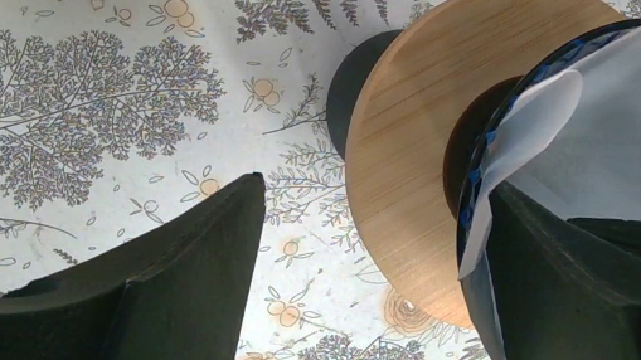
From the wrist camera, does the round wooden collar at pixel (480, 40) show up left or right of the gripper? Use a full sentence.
With the gripper as reference, the round wooden collar at pixel (480, 40) sits to the right.
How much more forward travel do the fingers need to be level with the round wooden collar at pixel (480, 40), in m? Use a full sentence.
The approach depth from the fingertips to the round wooden collar at pixel (480, 40) is about 0.045 meters.
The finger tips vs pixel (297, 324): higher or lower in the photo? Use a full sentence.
In the photo, the finger tips appear higher than pixel (297, 324).
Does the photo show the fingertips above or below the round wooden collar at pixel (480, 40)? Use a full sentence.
The fingertips appear below the round wooden collar at pixel (480, 40) in the photo.
